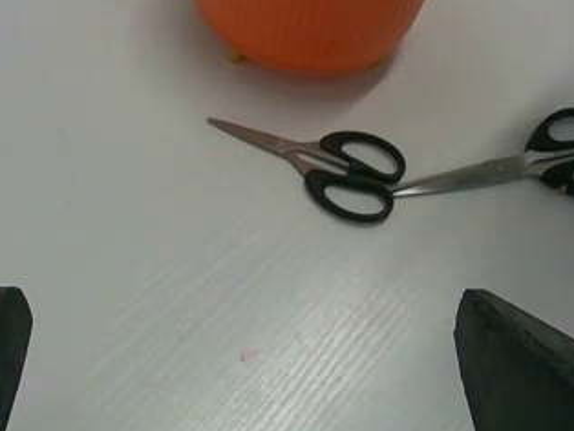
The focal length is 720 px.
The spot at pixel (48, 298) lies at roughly 35 centimetres from the camera.
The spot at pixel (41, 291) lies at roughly 35 centimetres from the camera.
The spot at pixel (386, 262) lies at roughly 39 centimetres from the camera.
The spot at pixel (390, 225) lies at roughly 40 centimetres from the camera.
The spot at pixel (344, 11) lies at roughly 38 centimetres from the camera.
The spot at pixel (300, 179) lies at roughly 40 centimetres from the camera.
